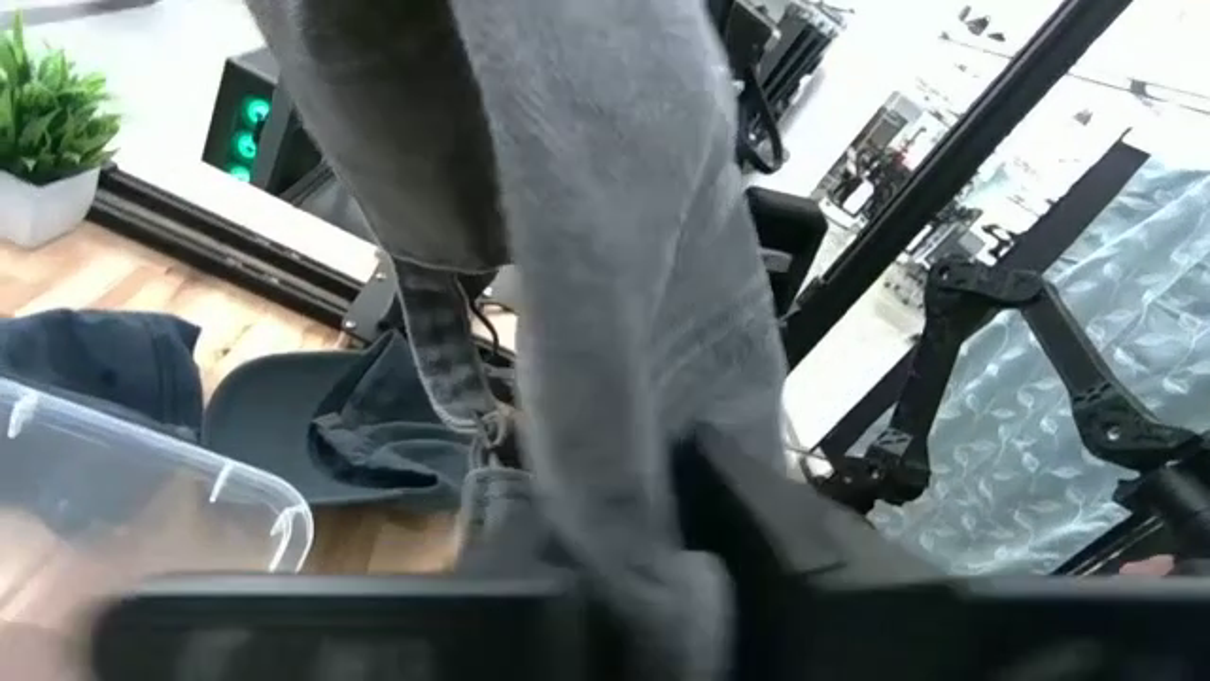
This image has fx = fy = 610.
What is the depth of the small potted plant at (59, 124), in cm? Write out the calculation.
Real size ≈ 14.9 cm
Opposite edges: (59, 50), (59, 235)
Apparent size = 235 − 50 = 185 px
Distance = focal length × real size / apparent size = 610 × 14.9 / 185 = 49.1 cm
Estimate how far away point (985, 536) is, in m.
1.94
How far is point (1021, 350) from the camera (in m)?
1.99
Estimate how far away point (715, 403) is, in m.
0.10
